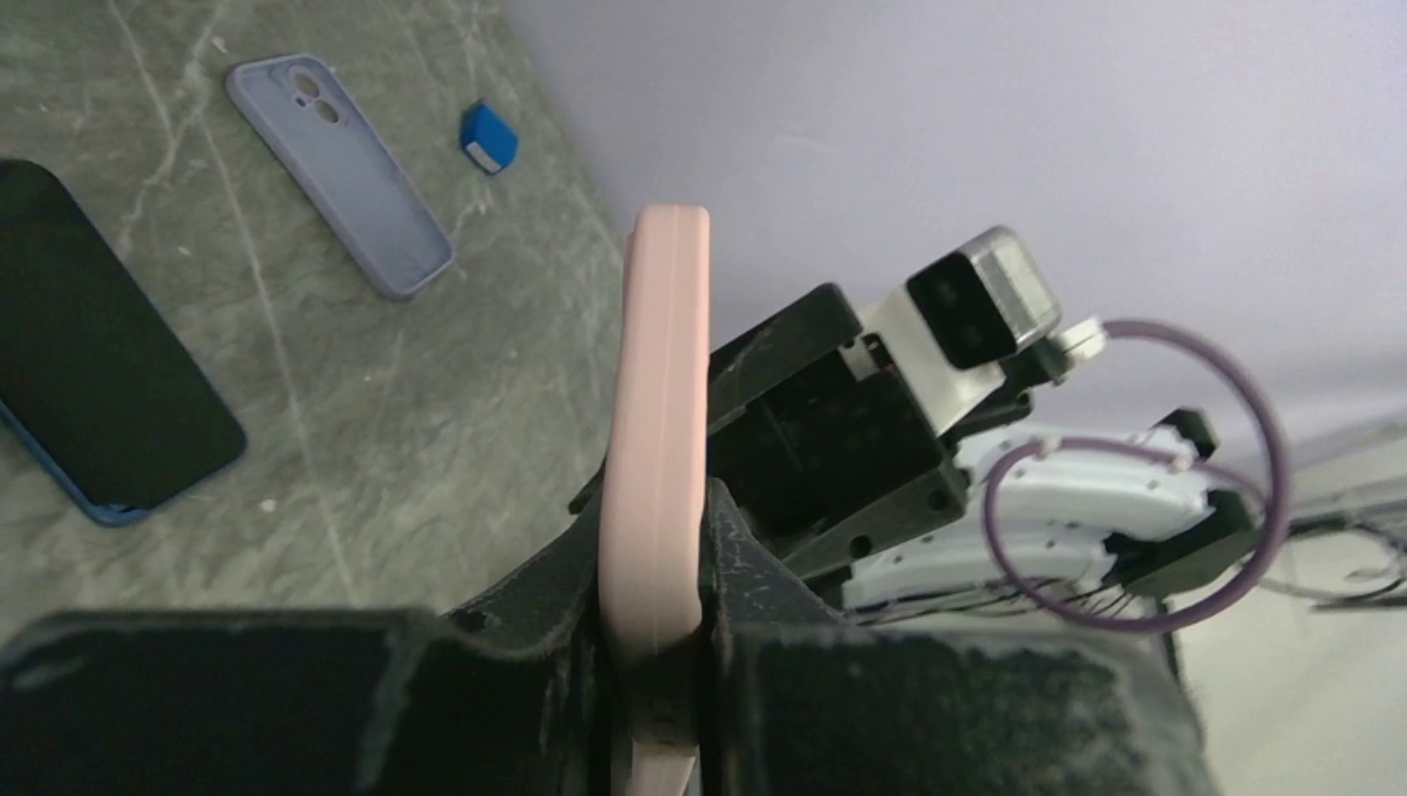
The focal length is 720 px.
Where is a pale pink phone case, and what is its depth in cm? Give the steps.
Pixel: (662, 415)
Edges: (602, 498), (703, 501)
Size in the image = sqrt((703 - 602)^2 + (501 - 498)^2) = 101 px
Actual size ≈ 1.3 cm
Distance = focal length * actual size / size in the image = 720 * 1.3 / 101 = 9.3 cm
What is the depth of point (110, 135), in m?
0.333
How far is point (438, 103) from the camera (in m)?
0.558
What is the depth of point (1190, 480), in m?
0.445
